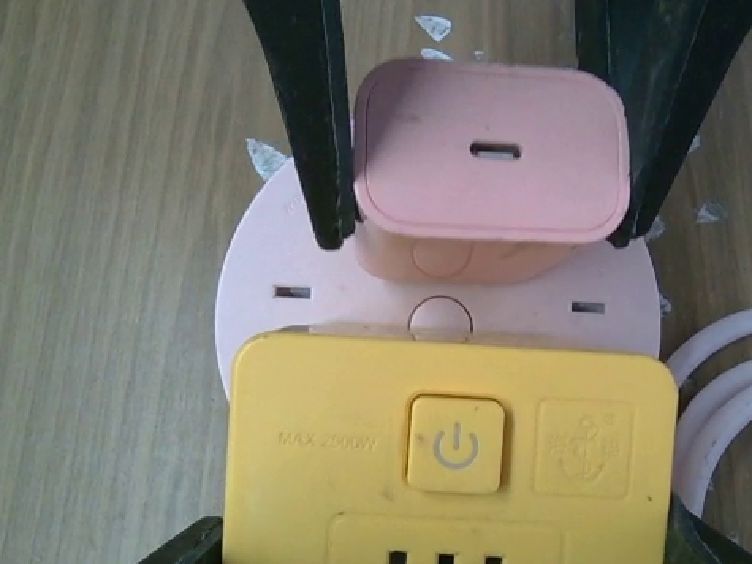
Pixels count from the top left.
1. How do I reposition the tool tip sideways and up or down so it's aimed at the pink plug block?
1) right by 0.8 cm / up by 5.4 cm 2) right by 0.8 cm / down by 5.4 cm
1
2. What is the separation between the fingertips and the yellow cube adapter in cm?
1.7 cm
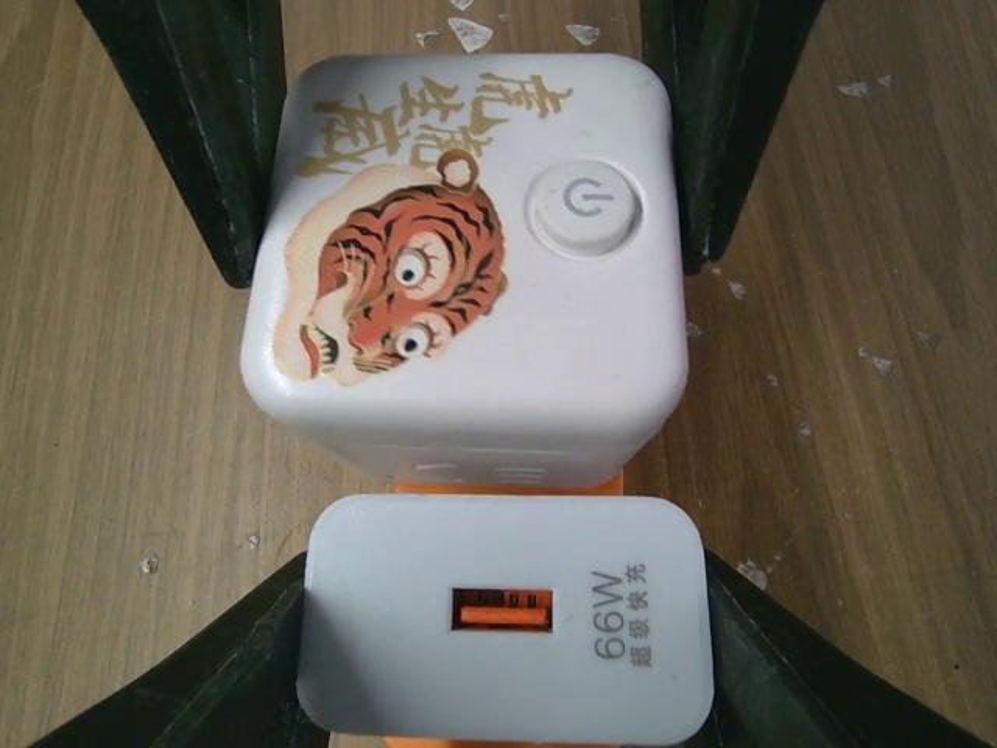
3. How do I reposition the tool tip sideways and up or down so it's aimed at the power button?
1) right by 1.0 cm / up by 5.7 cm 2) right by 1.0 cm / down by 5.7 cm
1
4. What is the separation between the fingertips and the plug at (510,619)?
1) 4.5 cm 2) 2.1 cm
2
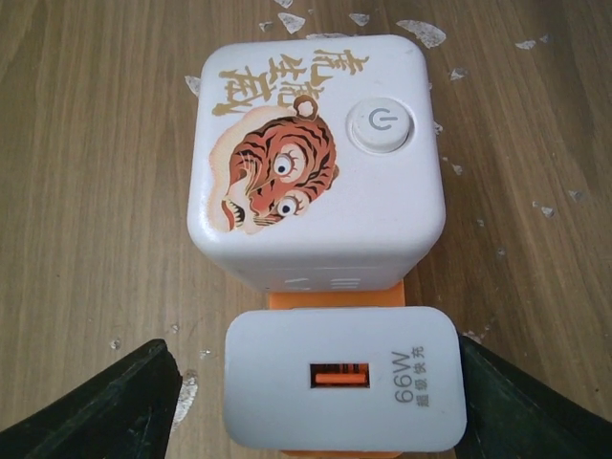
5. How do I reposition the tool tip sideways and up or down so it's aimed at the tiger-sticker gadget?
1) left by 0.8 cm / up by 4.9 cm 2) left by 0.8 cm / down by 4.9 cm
1
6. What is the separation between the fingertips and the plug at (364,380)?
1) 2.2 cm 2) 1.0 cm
1
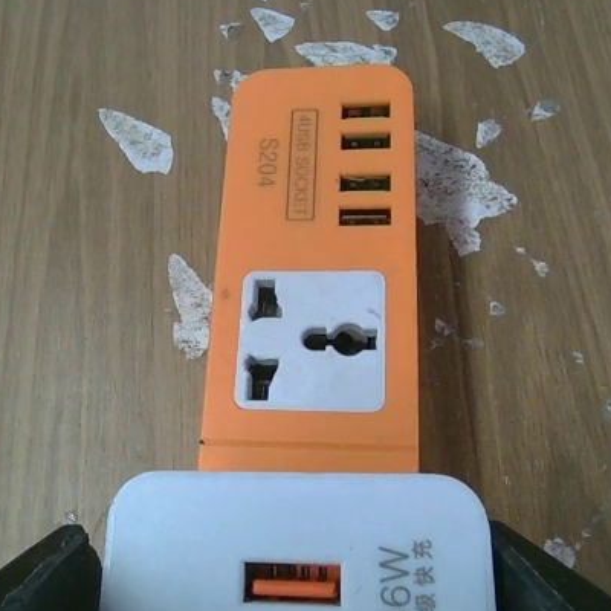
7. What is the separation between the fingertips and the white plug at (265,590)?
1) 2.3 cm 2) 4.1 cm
1
